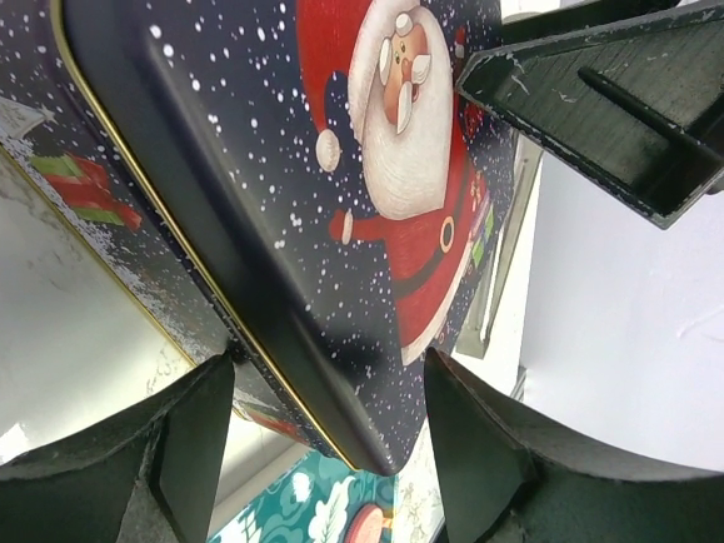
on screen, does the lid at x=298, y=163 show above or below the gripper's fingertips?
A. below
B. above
B. above
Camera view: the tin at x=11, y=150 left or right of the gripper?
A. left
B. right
A. left
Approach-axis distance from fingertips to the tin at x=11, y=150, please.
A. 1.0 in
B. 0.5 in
B. 0.5 in
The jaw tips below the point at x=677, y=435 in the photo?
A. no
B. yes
A. no
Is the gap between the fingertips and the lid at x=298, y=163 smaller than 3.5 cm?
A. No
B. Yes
A. No
